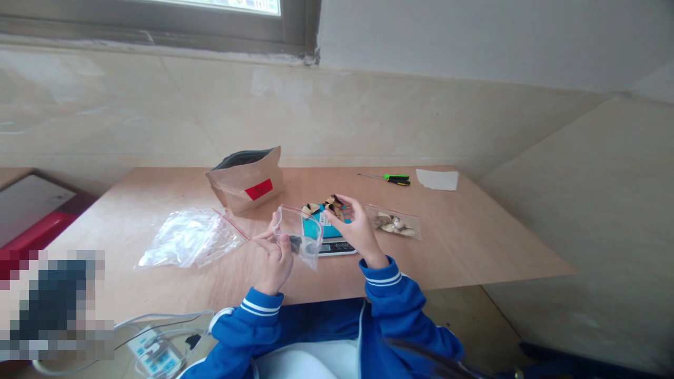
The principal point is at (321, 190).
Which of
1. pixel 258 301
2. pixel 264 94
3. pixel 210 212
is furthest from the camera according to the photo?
pixel 210 212

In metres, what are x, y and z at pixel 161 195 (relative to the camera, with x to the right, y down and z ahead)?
(-0.481, 0.020, 0.504)

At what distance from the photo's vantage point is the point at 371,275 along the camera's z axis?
260 millimetres

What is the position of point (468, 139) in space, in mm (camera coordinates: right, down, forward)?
(520, -243, 596)

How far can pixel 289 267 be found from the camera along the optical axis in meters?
0.29

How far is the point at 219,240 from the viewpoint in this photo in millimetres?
401

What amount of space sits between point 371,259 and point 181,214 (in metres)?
0.48

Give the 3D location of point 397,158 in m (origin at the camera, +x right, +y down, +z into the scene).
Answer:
(0.298, -0.171, 0.663)

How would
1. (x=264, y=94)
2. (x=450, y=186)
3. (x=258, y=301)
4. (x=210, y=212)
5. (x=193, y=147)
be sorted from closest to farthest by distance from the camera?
1. (x=258, y=301)
2. (x=264, y=94)
3. (x=210, y=212)
4. (x=193, y=147)
5. (x=450, y=186)

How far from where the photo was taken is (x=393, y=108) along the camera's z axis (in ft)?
1.54

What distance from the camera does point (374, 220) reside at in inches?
18.32

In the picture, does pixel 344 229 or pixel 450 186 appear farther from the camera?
pixel 450 186

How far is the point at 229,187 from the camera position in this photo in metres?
0.35

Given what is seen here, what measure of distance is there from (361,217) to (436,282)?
12.41 inches

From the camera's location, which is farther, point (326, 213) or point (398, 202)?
point (398, 202)

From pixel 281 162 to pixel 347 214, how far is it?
14.44 inches

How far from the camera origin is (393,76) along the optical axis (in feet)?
1.30

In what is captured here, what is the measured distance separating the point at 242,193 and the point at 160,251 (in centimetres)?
22.4

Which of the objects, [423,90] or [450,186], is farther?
[450,186]

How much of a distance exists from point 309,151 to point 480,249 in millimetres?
611

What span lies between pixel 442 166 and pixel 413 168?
146mm

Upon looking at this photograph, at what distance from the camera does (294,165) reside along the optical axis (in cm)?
61.3

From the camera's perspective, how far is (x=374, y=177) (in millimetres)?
633
